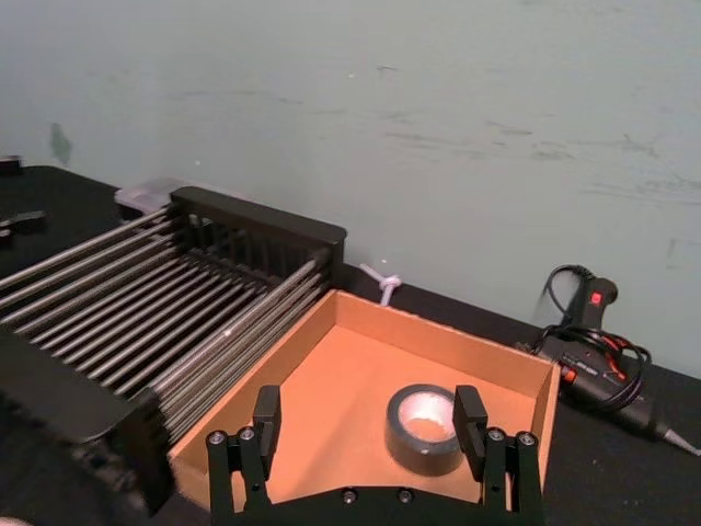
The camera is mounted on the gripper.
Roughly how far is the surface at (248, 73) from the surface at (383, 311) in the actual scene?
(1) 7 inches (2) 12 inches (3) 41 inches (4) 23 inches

2

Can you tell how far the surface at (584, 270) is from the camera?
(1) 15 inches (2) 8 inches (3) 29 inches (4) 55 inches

1

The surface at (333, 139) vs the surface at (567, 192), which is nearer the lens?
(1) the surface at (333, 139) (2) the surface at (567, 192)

2

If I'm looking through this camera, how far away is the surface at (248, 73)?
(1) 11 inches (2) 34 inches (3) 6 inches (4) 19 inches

4

